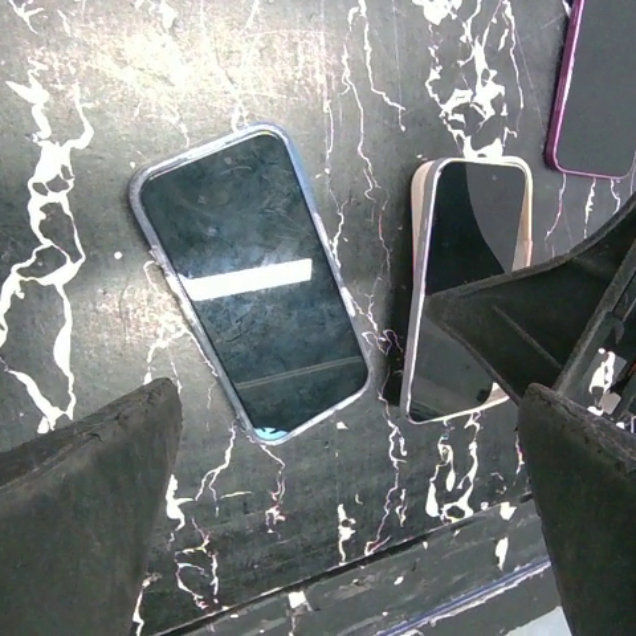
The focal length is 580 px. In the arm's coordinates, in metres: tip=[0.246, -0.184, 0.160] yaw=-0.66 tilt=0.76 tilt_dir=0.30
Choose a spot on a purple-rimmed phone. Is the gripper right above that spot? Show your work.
Purple-rimmed phone: pixel (614, 80)
Going straight down, the gripper lands at: (212, 291)
Gap right in the picture ~ 0.248 m
Gap up in the picture ~ 0.104 m
Picture right, in the arm's axes = (cos(yaw), sin(yaw)) = (cos(-0.66), sin(-0.66)) = (0.790, -0.613)
Picture up, in the arm's axes = (-sin(yaw), cos(yaw)) = (0.613, 0.790)
Move = gap right * picture right + gap up * picture up = 0.248 * (0.790, -0.613) + 0.104 * (0.613, 0.790) = (0.260, -0.070) m
Goal = tip + move = (0.246, -0.184) + (0.260, -0.070) = (0.506, -0.254) m
Distance to move = sqrt(0.260**2 + (-0.070)**2) = 0.269 m
Lined up (within 0.02 m)? 0.269 >= 0.02, so no
